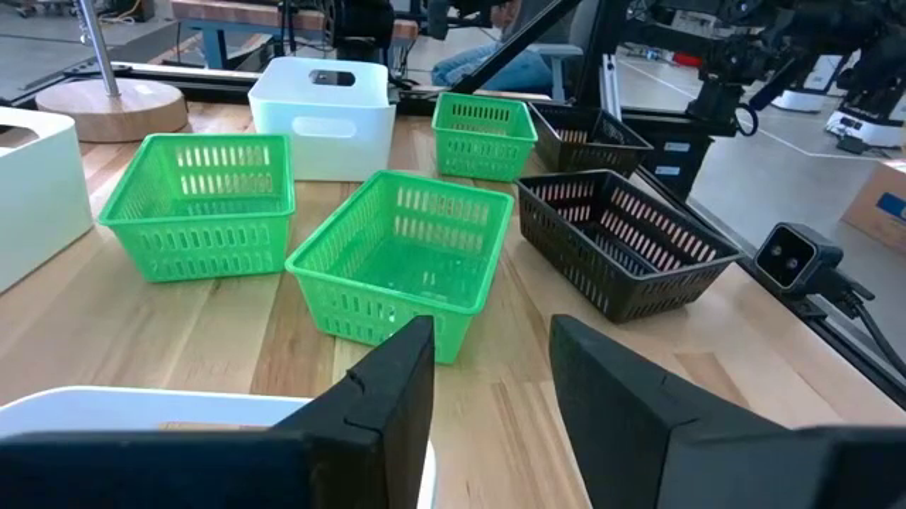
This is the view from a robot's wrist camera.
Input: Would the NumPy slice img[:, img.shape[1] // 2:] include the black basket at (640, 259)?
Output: Yes
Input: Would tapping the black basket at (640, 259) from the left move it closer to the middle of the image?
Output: No
